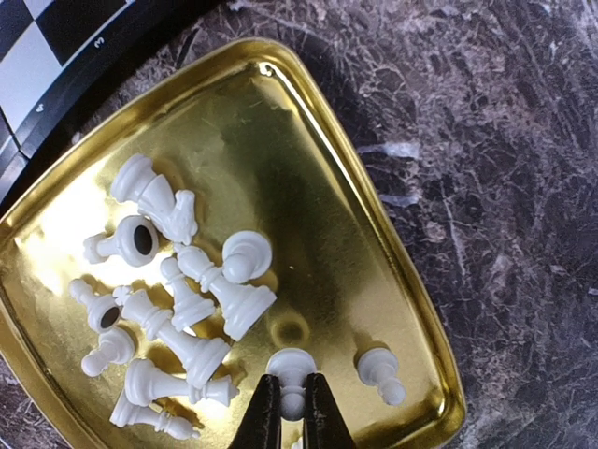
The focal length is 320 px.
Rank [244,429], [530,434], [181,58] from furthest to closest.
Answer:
1. [530,434]
2. [181,58]
3. [244,429]

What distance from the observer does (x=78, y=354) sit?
113mm

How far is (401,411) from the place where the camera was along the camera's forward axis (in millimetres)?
116

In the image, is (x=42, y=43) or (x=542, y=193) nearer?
(x=42, y=43)

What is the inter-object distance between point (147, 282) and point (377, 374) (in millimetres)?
88

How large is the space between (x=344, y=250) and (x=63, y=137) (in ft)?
0.36

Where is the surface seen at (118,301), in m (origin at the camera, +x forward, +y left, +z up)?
(0.101, 0.062, -0.027)

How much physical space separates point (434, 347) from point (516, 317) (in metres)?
0.04

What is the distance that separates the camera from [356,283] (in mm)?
107

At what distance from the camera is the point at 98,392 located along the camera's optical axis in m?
0.12

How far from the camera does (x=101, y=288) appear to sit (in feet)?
0.35

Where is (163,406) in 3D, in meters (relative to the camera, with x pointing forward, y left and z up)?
(0.117, 0.055, -0.079)

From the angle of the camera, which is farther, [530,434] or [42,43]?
[530,434]

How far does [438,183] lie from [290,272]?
6.1 centimetres

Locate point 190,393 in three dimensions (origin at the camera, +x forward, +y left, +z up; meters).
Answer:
(0.100, 0.036, -0.060)

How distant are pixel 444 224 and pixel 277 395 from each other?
8.1 centimetres

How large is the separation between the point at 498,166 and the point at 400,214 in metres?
0.05

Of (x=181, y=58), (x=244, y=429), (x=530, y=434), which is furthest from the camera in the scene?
(x=530, y=434)

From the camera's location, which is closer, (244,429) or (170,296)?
(244,429)

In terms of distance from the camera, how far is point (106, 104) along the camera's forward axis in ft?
0.33

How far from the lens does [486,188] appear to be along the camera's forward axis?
10.5 centimetres

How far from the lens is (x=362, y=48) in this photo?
0.321 ft

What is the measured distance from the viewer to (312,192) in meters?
0.10
